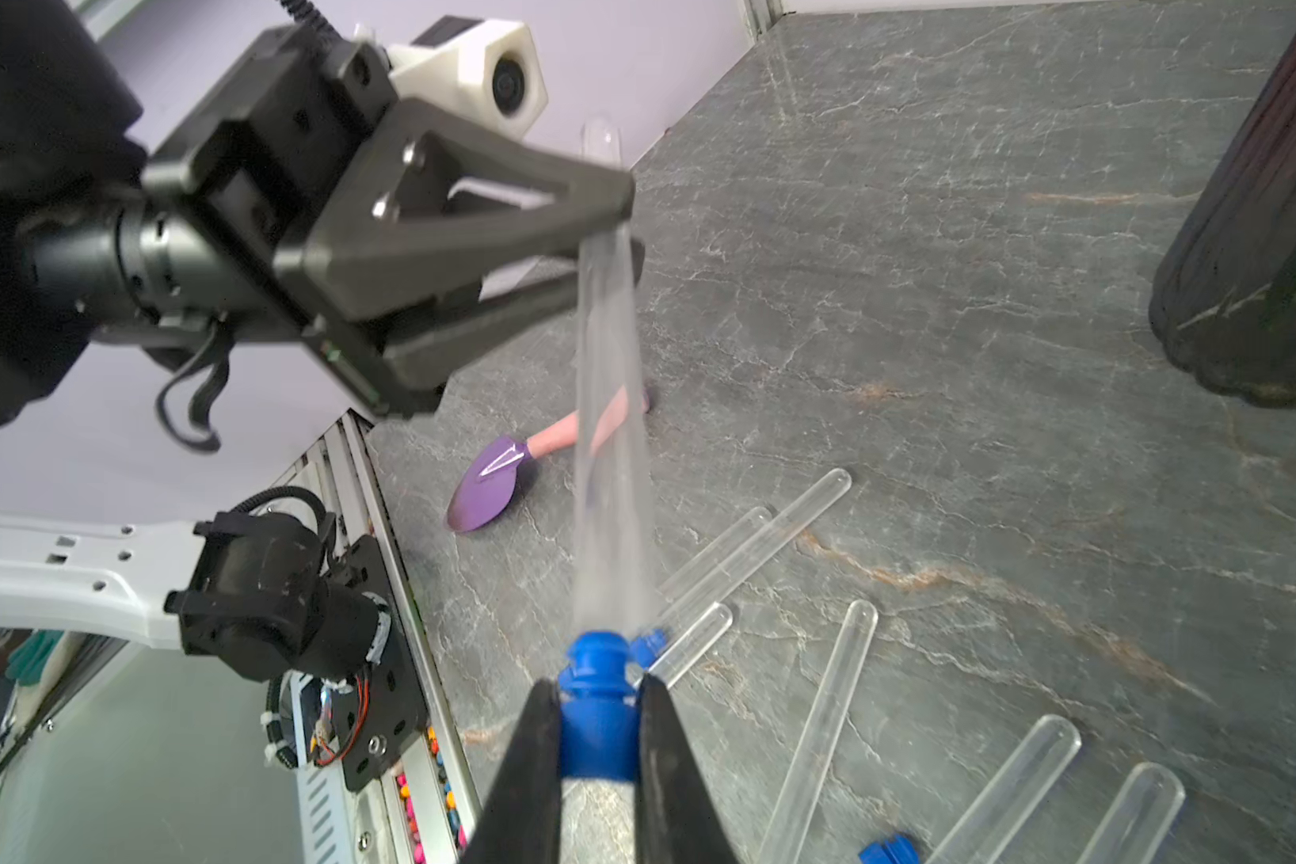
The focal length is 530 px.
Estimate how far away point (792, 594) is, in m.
0.298
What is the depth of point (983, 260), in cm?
34.6
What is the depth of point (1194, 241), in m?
0.237
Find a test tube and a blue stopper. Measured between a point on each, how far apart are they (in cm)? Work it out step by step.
Test tube: pixel (1132, 836), depth ~ 19.5 cm
Blue stopper: pixel (598, 747), depth ~ 8.0 cm
Gap in the image plane ~ 22.1 cm
Depth gap = 19.5 - 8.0 = 11.5 cm
Straight-line distance = sqrt(gap in the image plane**2 + depth gap**2) = sqrt(22.1**2 + 11.5**2) = 24.9 cm
